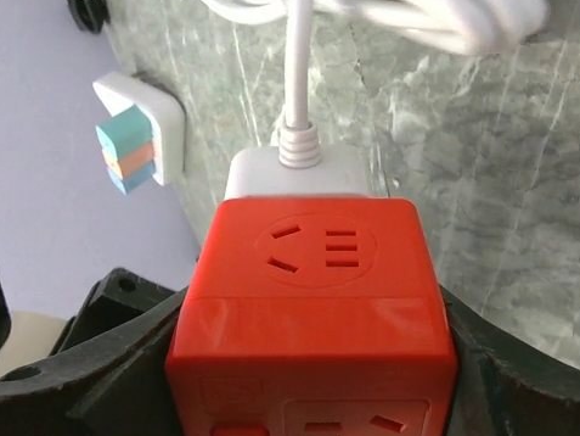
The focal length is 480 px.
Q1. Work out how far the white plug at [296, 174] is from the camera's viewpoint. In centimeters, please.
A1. Around 14 cm.

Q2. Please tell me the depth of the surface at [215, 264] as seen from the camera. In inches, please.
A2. The surface at [215, 264] sits about 4 in away.

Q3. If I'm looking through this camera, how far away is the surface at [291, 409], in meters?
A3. Somewhere near 0.10 m.

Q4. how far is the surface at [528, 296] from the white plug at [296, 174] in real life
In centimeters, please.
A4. Close to 11 cm.

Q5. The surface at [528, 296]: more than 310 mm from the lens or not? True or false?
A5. false

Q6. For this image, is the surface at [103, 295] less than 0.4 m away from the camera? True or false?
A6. true

